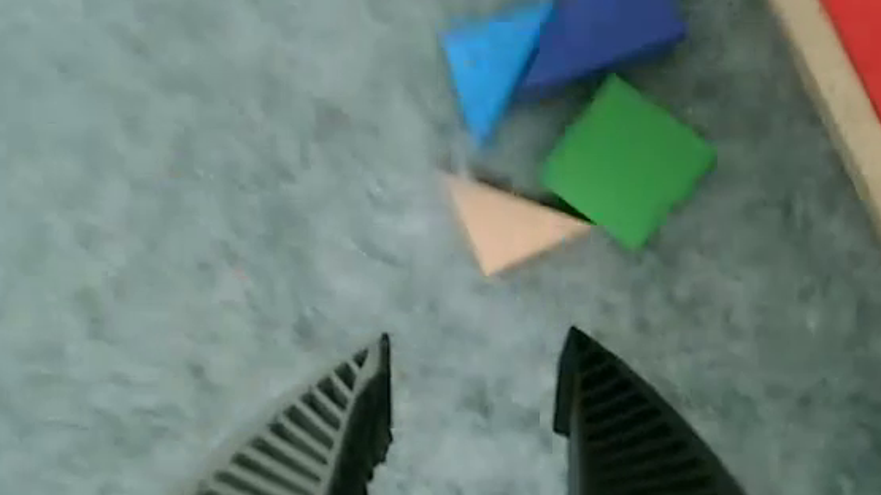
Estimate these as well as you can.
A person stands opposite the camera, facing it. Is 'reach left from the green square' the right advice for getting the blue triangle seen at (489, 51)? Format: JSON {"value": "no"}
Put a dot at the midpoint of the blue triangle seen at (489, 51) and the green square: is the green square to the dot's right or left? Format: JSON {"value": "right"}
